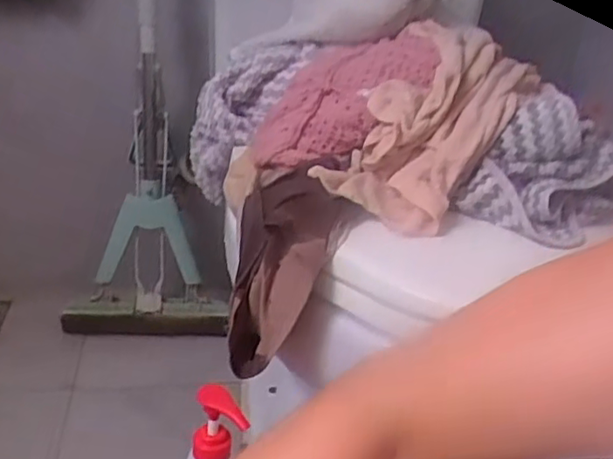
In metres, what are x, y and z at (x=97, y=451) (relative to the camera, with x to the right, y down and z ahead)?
(-0.274, 0.291, 0.844)

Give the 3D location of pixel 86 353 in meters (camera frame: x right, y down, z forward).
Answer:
(-0.349, 0.198, 1.023)

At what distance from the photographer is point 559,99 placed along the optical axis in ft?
1.675

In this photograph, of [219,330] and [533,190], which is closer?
[533,190]

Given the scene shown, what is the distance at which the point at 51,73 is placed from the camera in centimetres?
105.5

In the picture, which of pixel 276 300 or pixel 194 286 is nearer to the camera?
pixel 276 300

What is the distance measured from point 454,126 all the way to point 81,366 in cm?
72.7

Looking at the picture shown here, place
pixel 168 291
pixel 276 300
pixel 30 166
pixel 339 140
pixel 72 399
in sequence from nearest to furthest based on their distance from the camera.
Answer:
pixel 276 300 → pixel 339 140 → pixel 72 399 → pixel 168 291 → pixel 30 166

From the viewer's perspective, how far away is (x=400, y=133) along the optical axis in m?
0.505

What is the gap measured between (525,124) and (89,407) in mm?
718

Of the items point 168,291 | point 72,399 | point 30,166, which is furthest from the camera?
point 30,166

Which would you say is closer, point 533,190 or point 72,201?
point 533,190

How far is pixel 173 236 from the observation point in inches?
42.33

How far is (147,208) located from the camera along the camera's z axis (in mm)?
1048

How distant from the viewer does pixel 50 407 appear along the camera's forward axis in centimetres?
90.6

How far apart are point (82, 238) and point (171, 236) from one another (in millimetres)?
324

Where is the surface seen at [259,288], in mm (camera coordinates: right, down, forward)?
(-36, 46, 498)

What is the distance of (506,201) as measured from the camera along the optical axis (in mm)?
481

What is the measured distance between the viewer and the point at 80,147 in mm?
1194

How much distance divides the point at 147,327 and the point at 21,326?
0.211m

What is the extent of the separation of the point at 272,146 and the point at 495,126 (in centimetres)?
18.6

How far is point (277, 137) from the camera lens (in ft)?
1.825

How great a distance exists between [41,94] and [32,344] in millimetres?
418
